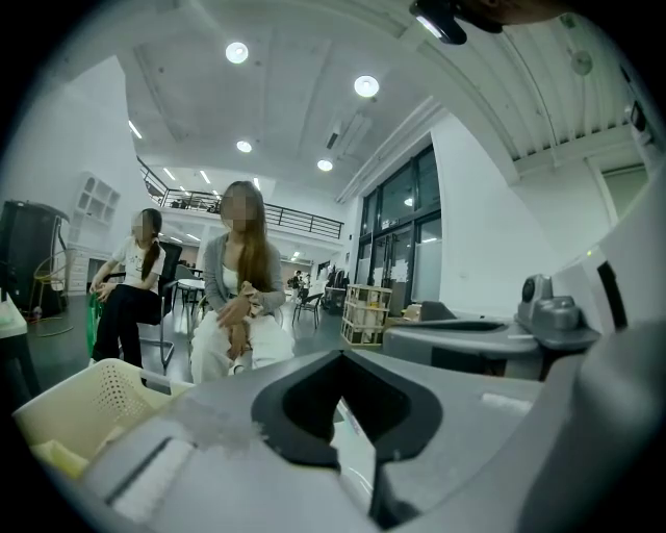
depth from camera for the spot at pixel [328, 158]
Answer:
Somewhere near 452 cm.
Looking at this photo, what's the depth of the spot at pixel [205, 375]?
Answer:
The depth is 44 cm.
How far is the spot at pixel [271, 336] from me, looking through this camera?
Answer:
The depth is 69 cm.
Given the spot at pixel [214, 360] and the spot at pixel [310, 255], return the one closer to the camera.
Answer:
Looks like the spot at pixel [214, 360].
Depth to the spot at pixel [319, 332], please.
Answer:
Depth: 258 cm.
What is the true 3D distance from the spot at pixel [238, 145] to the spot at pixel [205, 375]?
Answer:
approx 594 cm
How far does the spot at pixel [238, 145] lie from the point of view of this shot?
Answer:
Roughly 362 cm from the viewpoint.
